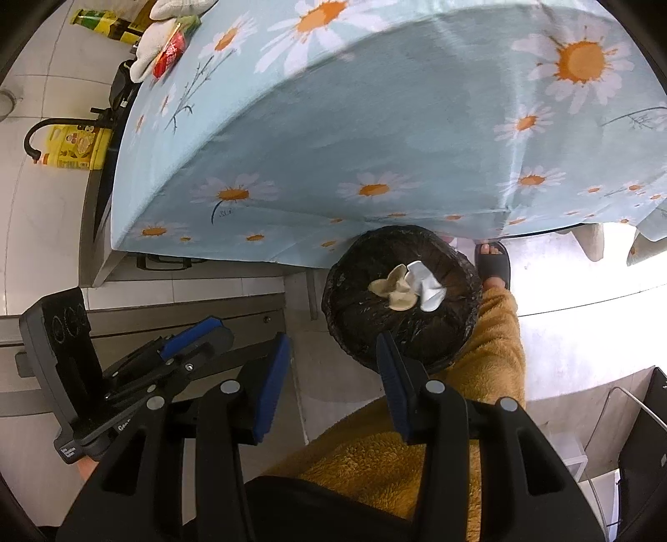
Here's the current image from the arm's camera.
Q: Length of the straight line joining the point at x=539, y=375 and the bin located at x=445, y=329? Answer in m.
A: 0.666 m.
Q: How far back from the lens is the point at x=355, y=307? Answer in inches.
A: 18.2 in.
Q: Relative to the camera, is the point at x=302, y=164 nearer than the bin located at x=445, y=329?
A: Yes.
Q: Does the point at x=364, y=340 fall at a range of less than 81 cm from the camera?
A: Yes.
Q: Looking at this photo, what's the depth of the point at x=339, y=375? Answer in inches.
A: 42.1 in.
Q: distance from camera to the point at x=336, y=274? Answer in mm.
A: 434 mm.
